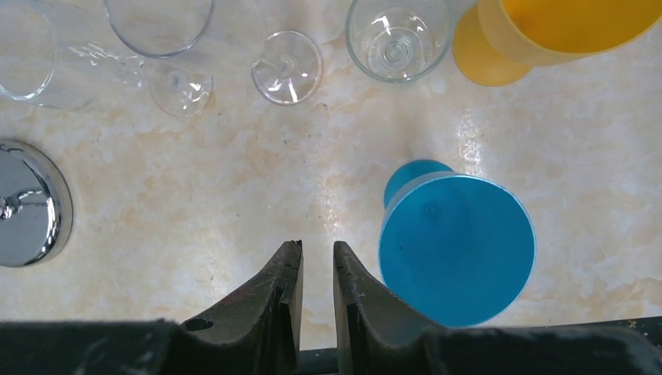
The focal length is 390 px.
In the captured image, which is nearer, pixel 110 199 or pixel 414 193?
pixel 414 193

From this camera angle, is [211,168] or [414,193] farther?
[211,168]

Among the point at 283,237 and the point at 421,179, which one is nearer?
the point at 421,179

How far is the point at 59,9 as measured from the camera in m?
0.221

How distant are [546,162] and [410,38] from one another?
0.176m

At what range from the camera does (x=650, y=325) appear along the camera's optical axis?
14.26 inches

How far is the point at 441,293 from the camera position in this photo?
8.98 inches

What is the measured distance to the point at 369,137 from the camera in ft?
1.199

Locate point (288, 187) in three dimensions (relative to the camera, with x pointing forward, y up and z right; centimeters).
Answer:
(38.5, -0.1, -4.3)

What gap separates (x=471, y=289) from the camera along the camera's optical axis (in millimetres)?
223

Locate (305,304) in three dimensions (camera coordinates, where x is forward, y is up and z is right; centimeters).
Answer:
(40.0, -12.2, -2.7)

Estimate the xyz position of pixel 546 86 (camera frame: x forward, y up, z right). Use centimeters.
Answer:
(33.6, 8.8, 18.8)

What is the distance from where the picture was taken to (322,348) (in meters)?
0.405

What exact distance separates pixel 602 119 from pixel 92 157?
0.503 m

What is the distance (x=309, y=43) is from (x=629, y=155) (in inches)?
11.80

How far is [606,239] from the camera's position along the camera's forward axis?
1.133 feet

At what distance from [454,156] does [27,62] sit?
32.1cm

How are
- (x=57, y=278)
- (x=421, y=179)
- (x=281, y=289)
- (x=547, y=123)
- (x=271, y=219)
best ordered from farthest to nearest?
(x=57, y=278) → (x=271, y=219) → (x=547, y=123) → (x=421, y=179) → (x=281, y=289)

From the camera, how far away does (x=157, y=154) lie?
0.402 meters

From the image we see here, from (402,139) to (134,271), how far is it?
327 millimetres

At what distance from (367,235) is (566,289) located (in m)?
0.191

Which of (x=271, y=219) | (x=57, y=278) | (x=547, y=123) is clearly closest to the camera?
(x=547, y=123)

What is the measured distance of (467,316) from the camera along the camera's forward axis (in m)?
0.210
